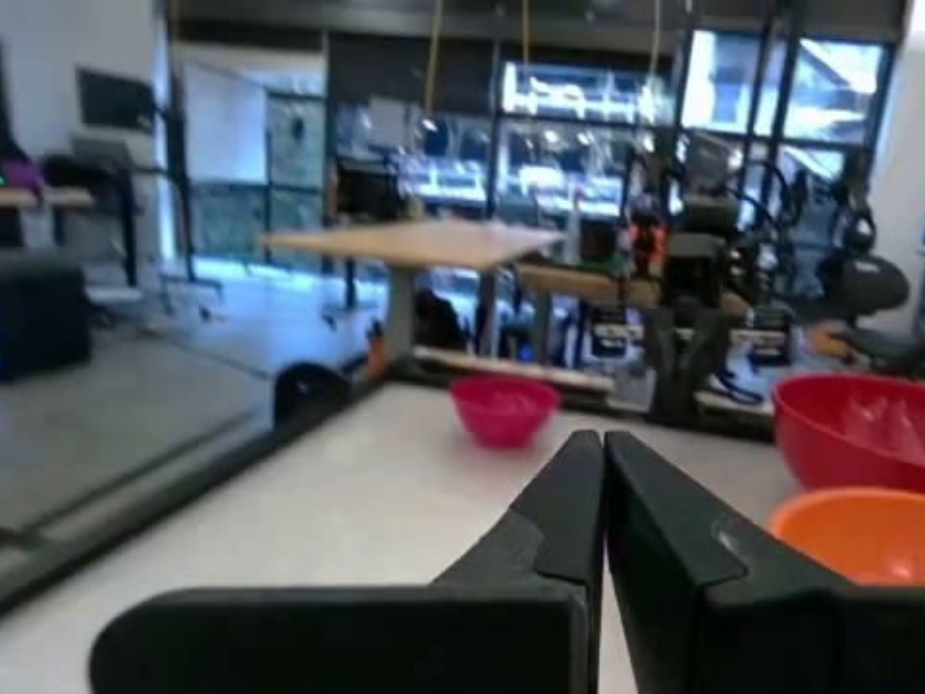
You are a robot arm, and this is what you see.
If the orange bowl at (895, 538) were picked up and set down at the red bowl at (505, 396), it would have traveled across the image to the left.
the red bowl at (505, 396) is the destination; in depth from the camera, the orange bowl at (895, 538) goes farther
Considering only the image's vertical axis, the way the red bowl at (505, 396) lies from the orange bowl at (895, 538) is up.
